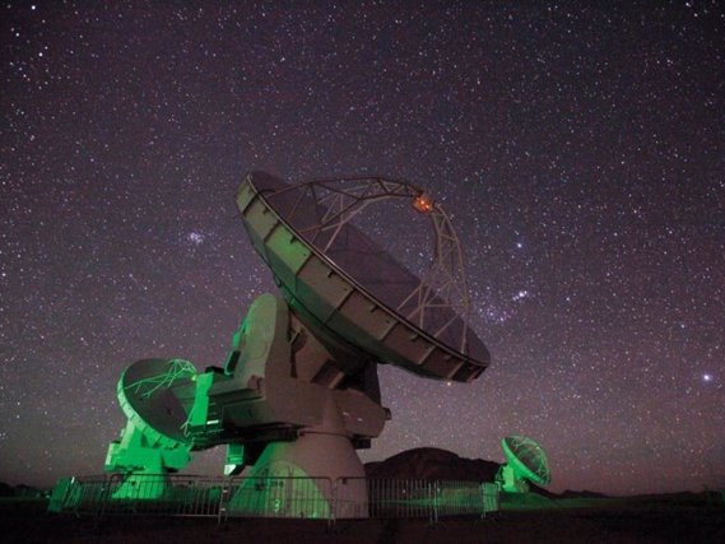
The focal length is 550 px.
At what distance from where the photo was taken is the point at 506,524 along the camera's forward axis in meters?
12.3

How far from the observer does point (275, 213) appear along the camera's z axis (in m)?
13.7

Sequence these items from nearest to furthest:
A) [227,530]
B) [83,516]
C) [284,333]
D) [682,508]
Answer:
[227,530] < [83,516] < [284,333] < [682,508]

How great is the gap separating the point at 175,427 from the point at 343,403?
33.0 ft

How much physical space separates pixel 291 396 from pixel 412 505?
4.19m

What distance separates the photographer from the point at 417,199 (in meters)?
14.0

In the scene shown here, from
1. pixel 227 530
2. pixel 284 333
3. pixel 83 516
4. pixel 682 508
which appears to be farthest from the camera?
pixel 682 508

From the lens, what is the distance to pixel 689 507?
20.7 metres

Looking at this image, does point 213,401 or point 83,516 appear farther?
point 213,401

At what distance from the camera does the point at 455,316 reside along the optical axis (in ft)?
52.7

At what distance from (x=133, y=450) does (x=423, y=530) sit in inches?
615

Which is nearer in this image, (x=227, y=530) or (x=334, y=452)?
(x=227, y=530)

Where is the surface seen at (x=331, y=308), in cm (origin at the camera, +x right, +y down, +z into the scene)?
(-72, 88, 1302)

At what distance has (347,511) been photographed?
1315 centimetres

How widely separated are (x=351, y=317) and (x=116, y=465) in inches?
578

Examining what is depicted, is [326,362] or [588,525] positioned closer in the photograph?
[588,525]

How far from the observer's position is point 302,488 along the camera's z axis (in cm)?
1320

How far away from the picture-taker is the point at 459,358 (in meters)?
13.5

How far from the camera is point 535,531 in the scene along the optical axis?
10630 mm

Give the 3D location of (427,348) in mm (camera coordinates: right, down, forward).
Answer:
(1563, 1840, 13118)

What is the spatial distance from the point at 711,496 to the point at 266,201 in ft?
84.4

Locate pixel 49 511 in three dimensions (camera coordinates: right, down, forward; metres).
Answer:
(-7.76, 5.94, 13.77)

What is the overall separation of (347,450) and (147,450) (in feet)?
37.9
